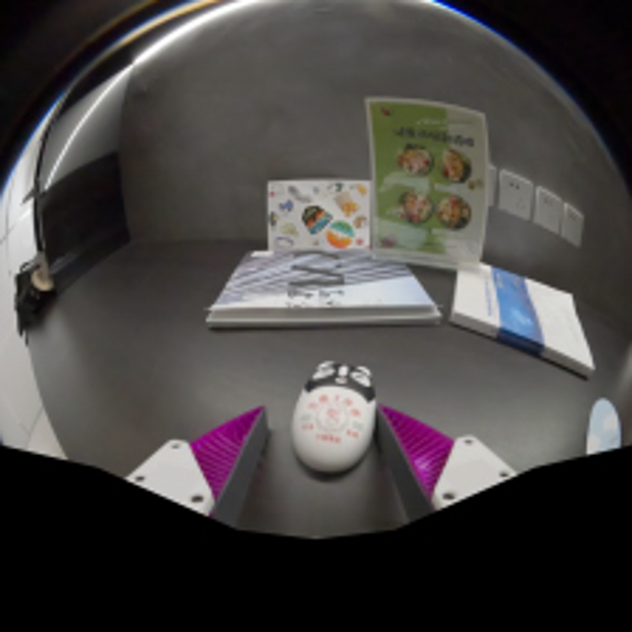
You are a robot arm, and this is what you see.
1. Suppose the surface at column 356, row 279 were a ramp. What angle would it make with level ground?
1 deg
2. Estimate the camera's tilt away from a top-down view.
55 deg
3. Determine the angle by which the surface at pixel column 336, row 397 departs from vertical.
86 deg
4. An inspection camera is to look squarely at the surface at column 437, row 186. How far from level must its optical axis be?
0 deg
